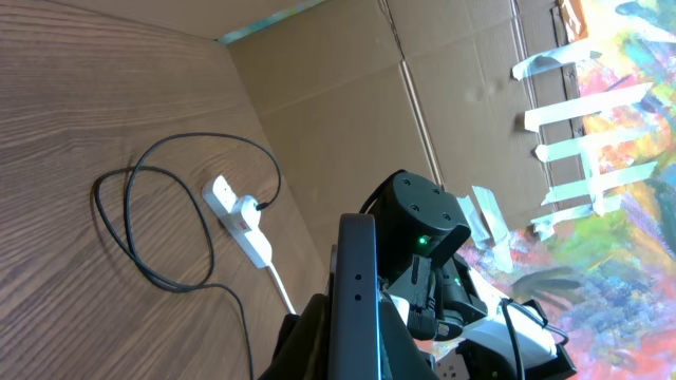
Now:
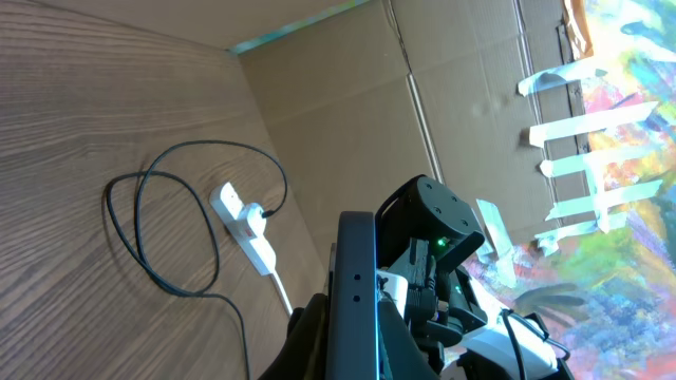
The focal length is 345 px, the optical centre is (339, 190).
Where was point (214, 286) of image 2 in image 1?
[210, 280]
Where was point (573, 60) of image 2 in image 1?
[567, 42]
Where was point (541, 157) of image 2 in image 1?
[536, 142]
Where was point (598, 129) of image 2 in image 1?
[593, 112]
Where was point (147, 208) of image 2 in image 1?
[137, 203]
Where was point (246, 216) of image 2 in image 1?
[240, 209]
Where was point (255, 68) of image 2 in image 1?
[245, 58]
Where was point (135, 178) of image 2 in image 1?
[123, 174]
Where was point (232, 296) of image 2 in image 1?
[230, 286]
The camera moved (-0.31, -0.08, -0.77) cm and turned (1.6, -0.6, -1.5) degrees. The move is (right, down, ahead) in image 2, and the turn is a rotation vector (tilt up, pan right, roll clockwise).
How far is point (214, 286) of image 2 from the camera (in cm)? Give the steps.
Same point in image 1: (210, 280)
Lens distortion: small
With the camera's turn undone = (210, 280) rotated by (-1.6, 0.6, 1.5) degrees = (211, 287)
Parallax in x = 211 - 214 = -3 px, too small to triangulate
Estimated depth ~ 53.1 cm
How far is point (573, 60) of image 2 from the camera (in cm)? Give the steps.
Same point in image 1: (567, 42)
Lens distortion: small
With the camera's turn undone = (567, 42) rotated by (-1.6, 0.6, 1.5) degrees = (573, 58)
Parallax in y = 58 - 60 = -2 px, too small to triangulate
Estimated depth ~ 89.1 cm
